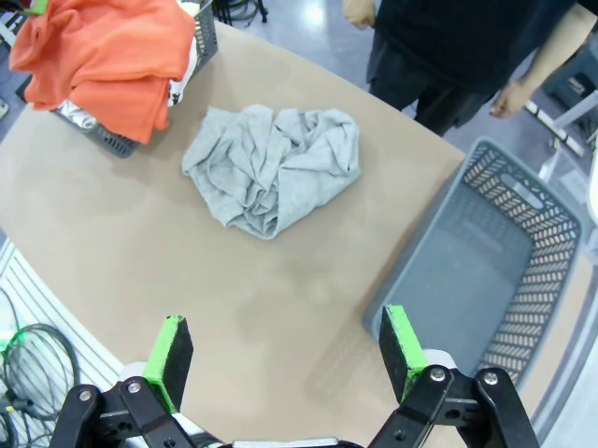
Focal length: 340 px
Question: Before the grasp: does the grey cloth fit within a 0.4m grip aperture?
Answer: yes

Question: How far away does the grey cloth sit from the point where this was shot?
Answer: around 0.468m

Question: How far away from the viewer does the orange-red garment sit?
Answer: around 0.343m

